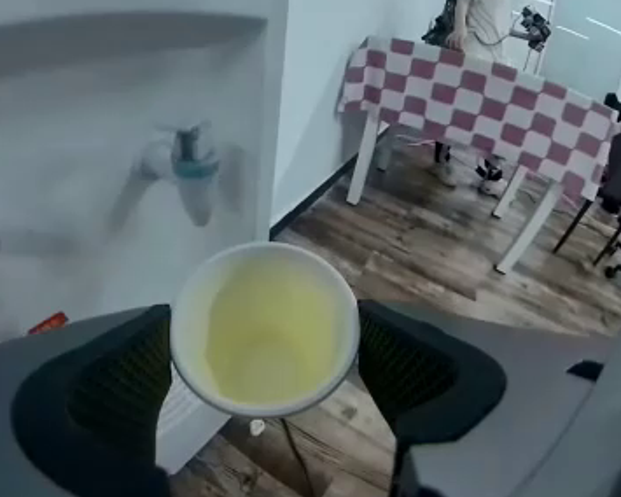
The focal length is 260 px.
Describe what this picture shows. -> A gripper with dark fingers holds a pale cup near a white water dispenser with a blue tap, while a person stands behind a table with a checked cloth in the background.
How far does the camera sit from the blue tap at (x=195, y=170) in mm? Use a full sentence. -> The scene depth at the blue tap at (x=195, y=170) is 109 millimetres.
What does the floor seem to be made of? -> The floor seems to be made of wood or wood-look planks.
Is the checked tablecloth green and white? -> No, it's dull red and white.
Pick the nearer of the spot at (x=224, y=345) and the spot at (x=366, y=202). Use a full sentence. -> Looking at the spot at (x=224, y=345) and the spot at (x=366, y=202), what sits nearer the lens is the spot at (x=224, y=345).
